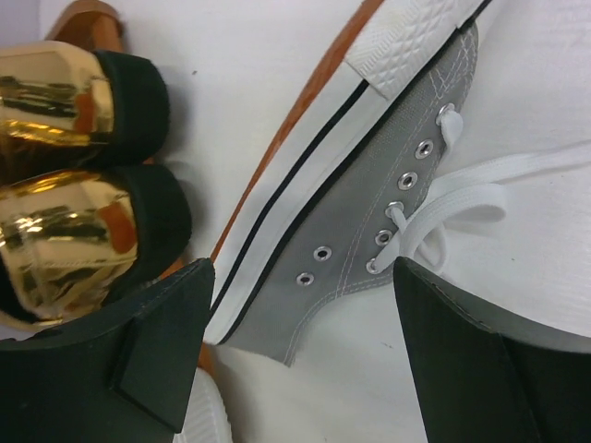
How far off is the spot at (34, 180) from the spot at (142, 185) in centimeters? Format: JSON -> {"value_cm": 5.5}
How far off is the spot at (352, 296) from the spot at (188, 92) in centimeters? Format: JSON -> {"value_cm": 18.9}
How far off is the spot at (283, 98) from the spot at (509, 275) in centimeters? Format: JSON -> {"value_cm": 15.9}
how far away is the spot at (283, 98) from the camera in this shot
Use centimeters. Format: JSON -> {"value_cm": 22.3}
